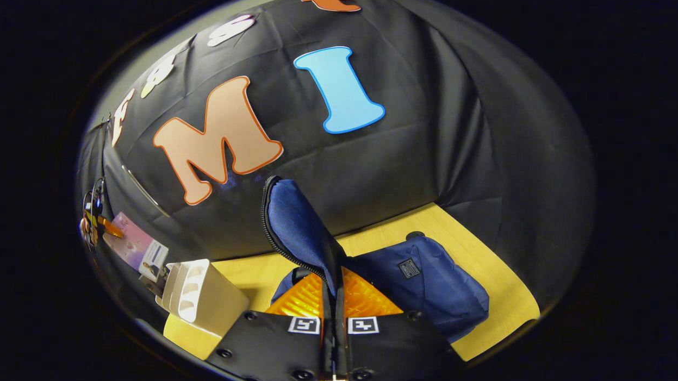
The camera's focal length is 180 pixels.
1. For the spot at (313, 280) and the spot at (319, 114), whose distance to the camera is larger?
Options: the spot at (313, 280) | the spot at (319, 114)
the spot at (319, 114)
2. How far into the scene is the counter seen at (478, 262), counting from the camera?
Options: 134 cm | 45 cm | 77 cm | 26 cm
26 cm
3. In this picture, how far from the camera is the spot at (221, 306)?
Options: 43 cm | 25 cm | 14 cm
25 cm
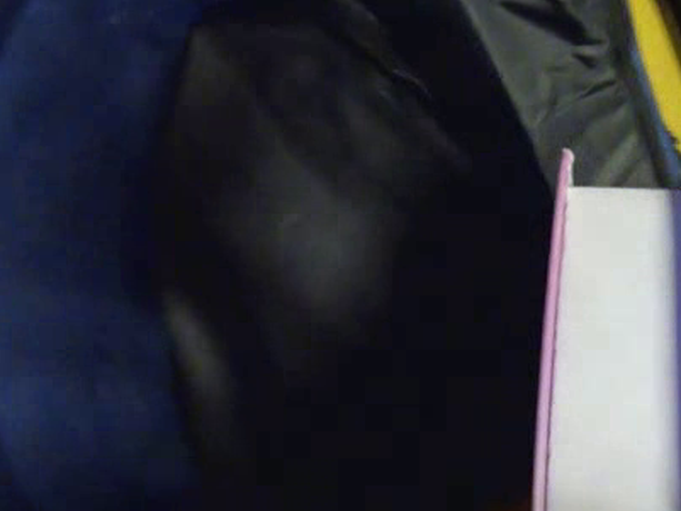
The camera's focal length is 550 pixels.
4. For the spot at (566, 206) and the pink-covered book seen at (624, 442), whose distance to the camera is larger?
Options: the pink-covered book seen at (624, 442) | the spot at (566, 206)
the spot at (566, 206)
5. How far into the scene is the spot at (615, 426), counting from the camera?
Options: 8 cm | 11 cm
8 cm
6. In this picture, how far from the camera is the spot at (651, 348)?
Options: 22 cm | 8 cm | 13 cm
8 cm
